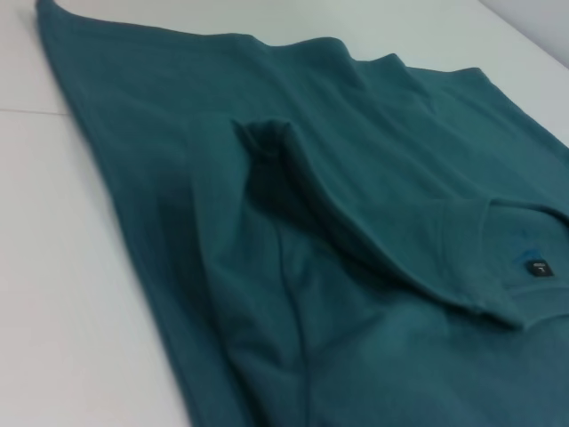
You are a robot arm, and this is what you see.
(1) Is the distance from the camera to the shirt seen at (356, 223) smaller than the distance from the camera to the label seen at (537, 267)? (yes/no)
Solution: yes
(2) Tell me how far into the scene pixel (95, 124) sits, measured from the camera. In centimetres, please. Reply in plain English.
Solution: The range from the camera to pixel (95, 124) is 32.2 cm.
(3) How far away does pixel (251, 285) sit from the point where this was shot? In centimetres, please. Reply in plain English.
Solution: Along the camera's viewing axis, pixel (251, 285) is 25.3 cm out.
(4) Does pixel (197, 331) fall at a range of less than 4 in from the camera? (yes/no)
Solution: no
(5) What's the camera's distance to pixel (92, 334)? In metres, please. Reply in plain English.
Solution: Measured from the camera, pixel (92, 334) is 0.222 m away.
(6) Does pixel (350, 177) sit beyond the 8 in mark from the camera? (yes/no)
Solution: yes
